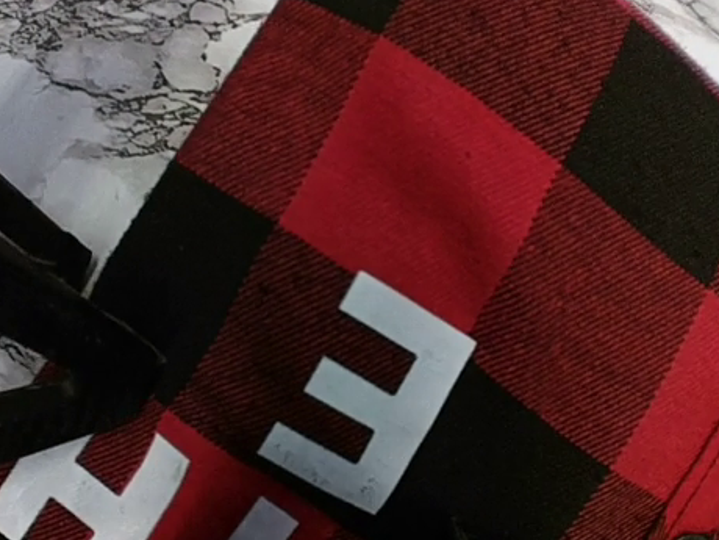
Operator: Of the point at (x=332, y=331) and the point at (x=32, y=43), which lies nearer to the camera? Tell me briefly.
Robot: I'd say the point at (x=332, y=331).
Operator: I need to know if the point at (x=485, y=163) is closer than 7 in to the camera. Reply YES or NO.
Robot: YES
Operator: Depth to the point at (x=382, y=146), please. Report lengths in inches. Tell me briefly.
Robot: Roughly 3.6 in from the viewpoint.
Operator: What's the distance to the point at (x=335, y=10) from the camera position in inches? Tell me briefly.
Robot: Approximately 3.5 in.
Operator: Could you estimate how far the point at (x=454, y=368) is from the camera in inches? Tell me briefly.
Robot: About 3.6 in.
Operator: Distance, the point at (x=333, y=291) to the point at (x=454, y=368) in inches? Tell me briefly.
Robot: Best guess: 1.0 in.
